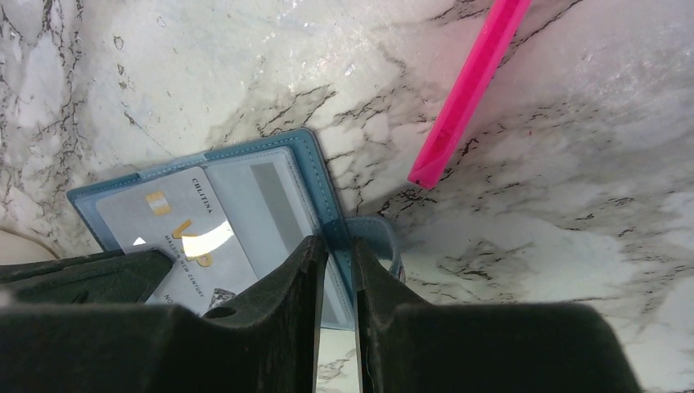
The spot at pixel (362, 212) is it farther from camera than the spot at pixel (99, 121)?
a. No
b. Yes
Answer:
a. No
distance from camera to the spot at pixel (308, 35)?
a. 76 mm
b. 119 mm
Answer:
b. 119 mm
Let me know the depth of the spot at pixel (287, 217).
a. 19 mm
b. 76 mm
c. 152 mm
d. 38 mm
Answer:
c. 152 mm
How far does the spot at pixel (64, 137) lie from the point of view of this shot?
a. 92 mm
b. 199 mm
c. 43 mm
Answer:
b. 199 mm
